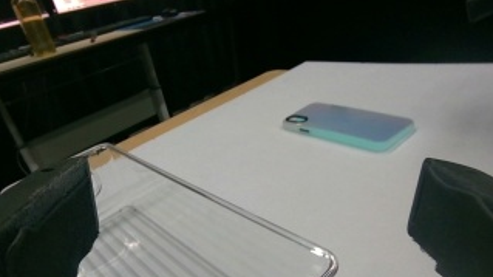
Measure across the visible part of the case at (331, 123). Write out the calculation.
Actual size ≈ 14.5 cm
Edge pixels: (290, 116), (407, 138)
Apparent size = √((407 - 290)² + (138 - 116)²) = 119 px
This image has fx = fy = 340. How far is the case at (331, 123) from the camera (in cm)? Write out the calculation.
Depth = focal length · actual size / apparent size = 340 · 14.5 / 119 = 41.4 cm
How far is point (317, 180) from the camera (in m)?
0.329
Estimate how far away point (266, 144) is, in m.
0.416
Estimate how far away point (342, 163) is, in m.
0.348
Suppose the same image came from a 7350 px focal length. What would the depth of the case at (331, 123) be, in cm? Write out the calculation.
Depth = focal length · actual size / apparent size = 7350 · 14.5 / 119 = 895.6 cm
